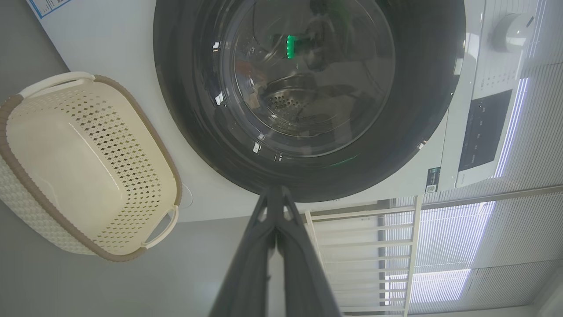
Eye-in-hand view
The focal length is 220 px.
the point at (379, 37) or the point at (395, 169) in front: the point at (379, 37)
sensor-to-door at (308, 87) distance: 0.410 m
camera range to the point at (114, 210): 0.472 m
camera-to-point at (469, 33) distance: 0.308 m
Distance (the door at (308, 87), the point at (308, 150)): 0.123 m
